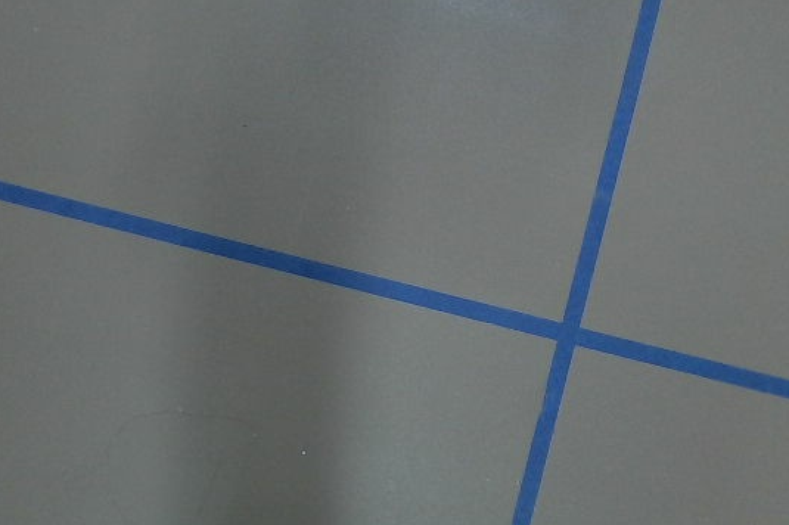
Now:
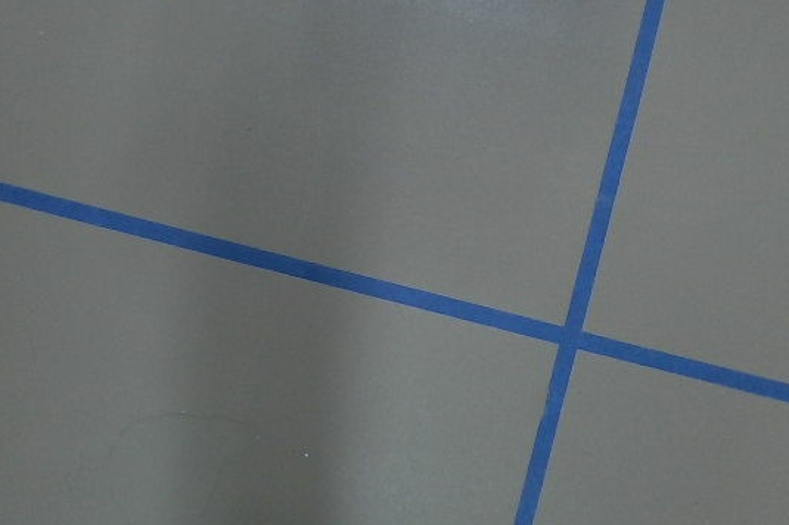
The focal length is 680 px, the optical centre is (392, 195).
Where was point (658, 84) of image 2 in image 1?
[657, 79]
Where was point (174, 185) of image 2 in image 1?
[171, 182]
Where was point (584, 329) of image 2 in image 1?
[582, 325]
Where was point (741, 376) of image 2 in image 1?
[740, 372]
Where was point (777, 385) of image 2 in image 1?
[777, 381]
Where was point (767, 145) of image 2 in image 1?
[767, 139]
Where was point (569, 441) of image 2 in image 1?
[568, 437]
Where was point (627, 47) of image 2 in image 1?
[625, 42]
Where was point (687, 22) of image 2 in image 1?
[686, 16]
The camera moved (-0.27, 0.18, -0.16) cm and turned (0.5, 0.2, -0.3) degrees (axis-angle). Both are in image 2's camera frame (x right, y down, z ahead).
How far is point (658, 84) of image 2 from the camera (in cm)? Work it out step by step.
Same point in image 1: (657, 79)
Lens distortion: small
Without the rotation = (657, 79) rotated by (-0.5, -0.2, 0.3) degrees = (654, 87)
Parallax in x = 654 - 658 = -4 px, too small to triangulate
Depth ≈ 38.1 cm
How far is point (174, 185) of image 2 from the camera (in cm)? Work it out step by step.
Same point in image 1: (171, 182)
Lens distortion: small
Without the rotation = (171, 182) rotated by (-0.5, -0.2, 0.3) degrees = (168, 187)
Parallax in x = 168 - 174 = -6 px, too small to triangulate
Depth ≈ 37.8 cm
